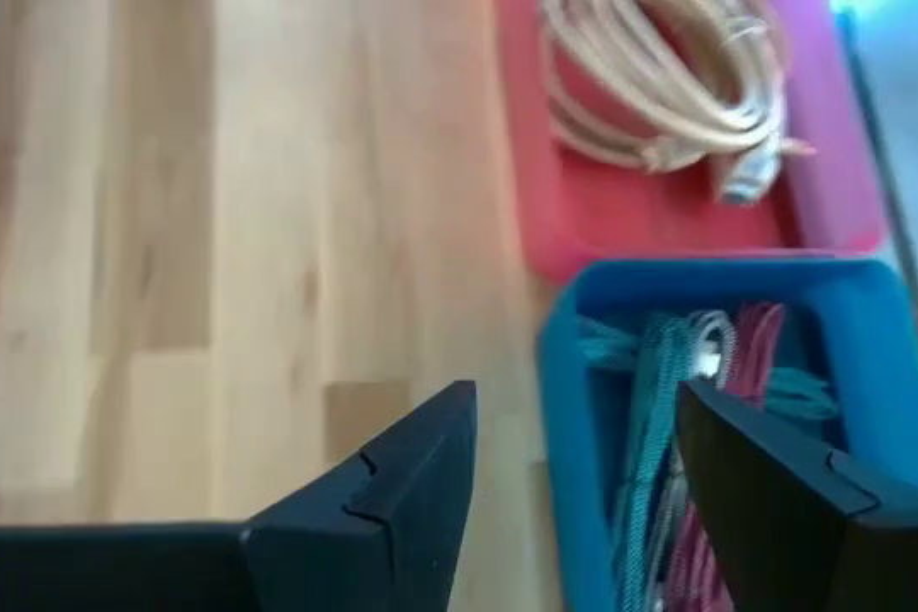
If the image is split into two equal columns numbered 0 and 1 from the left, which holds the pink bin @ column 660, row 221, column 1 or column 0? column 1
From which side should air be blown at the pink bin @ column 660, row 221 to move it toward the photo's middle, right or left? right
